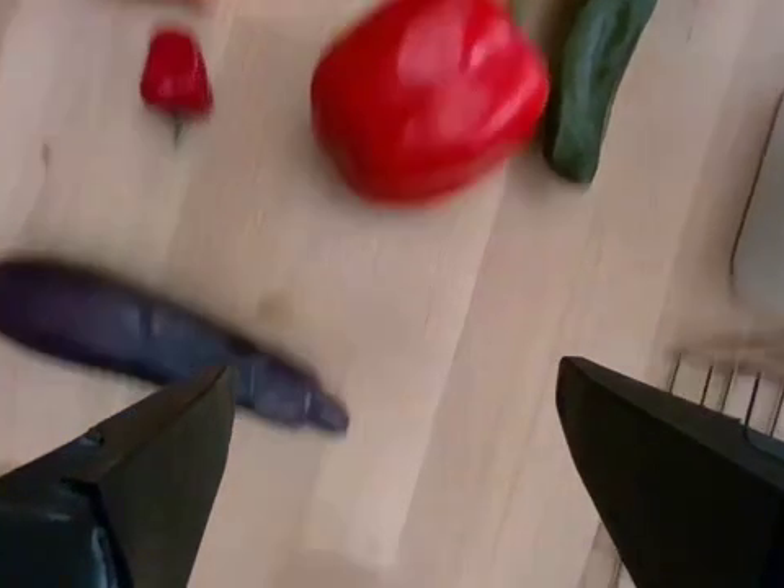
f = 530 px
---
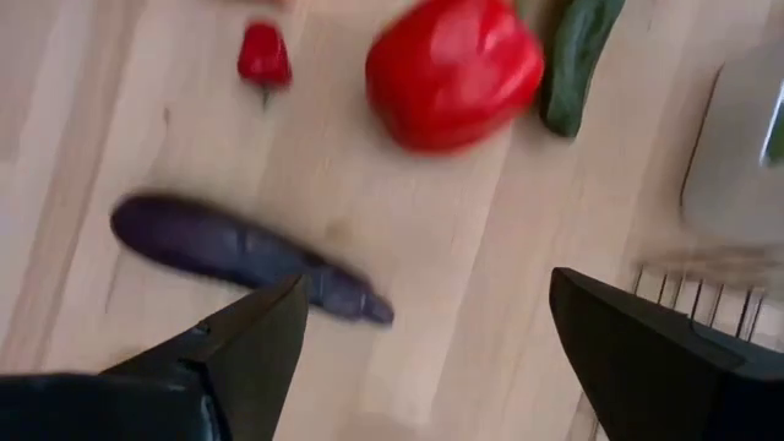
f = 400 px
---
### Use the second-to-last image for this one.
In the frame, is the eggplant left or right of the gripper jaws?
left

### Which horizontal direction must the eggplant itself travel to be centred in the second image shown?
right

